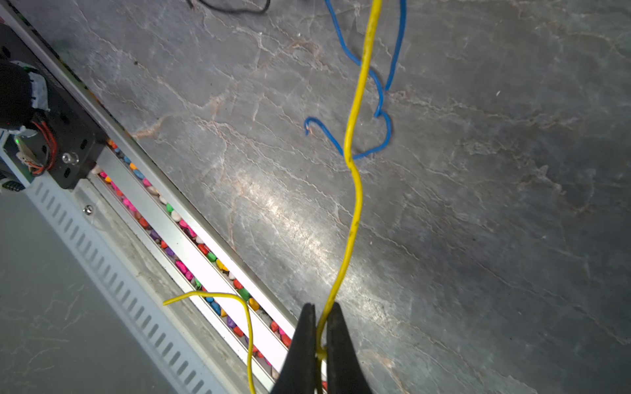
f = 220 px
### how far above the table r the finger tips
3.2 inches

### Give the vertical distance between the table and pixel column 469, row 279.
0.0 inches

